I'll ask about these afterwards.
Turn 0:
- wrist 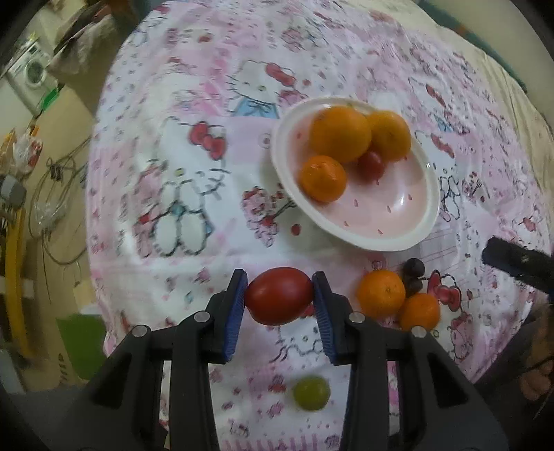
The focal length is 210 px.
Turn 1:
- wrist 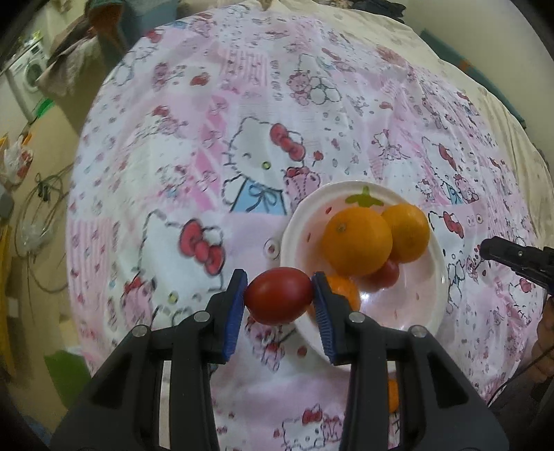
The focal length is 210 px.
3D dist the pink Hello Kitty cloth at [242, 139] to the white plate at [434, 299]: 28.5 cm
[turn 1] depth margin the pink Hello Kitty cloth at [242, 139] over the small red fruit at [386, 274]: 4.4 cm
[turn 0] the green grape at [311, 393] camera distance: 12.2 cm
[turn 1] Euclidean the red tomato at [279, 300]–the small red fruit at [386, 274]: 13.2 cm
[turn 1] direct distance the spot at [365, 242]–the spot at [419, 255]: 8.3 cm
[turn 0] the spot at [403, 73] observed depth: 29.6 cm
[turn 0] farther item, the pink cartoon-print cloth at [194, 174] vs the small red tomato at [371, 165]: the small red tomato
